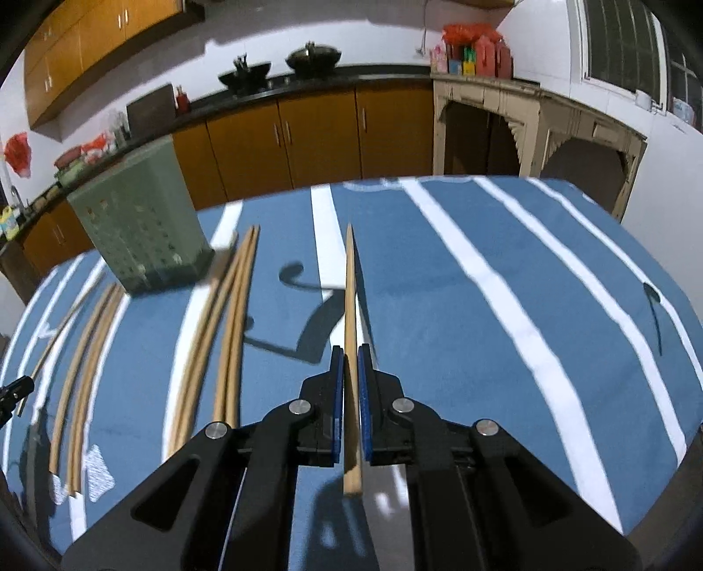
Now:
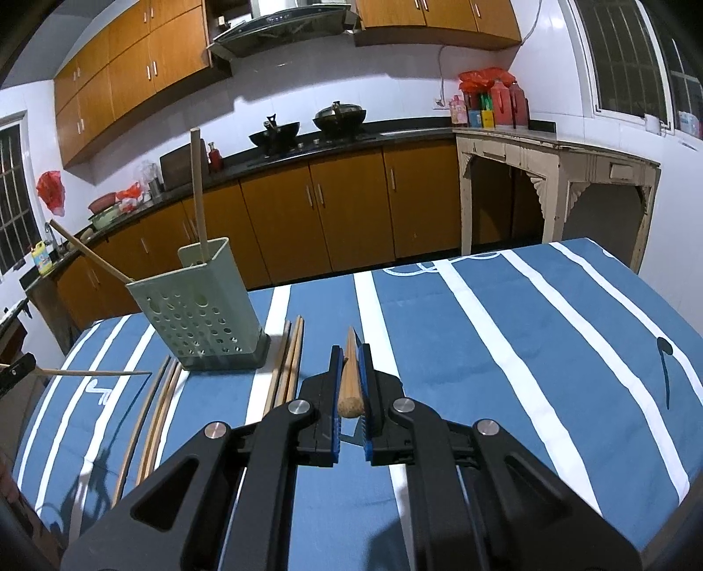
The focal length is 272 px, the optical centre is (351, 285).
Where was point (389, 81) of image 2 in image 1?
[368, 28]
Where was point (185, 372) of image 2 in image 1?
[127, 297]
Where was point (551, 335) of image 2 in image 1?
[530, 256]
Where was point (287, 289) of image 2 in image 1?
[239, 204]
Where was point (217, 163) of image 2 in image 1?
[185, 107]
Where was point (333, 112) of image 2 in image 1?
[306, 53]
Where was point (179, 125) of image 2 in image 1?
[148, 72]
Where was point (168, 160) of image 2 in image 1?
[134, 107]
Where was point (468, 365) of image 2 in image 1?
[436, 275]
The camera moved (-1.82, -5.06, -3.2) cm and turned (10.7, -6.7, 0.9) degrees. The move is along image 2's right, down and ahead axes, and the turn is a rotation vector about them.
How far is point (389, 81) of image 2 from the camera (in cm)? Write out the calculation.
Same point in image 1: (368, 28)
Lens distortion: too large to triangulate
Depth by eye ~ 149.2 cm
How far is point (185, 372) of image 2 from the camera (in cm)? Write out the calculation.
Same point in image 1: (127, 297)
Lens distortion: too large to triangulate
Depth by eye ~ 30.3 cm
